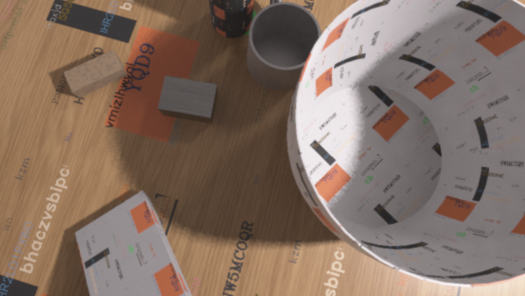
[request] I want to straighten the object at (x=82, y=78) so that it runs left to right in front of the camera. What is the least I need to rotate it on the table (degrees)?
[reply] 27°
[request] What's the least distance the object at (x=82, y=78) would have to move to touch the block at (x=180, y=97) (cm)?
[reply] 5.4 cm
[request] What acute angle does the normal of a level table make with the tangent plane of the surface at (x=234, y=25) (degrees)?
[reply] 0°
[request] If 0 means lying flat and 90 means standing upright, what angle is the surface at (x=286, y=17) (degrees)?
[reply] 90°
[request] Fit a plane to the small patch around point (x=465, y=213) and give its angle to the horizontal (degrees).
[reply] 76°
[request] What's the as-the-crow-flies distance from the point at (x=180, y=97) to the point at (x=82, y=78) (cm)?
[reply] 12.1 cm
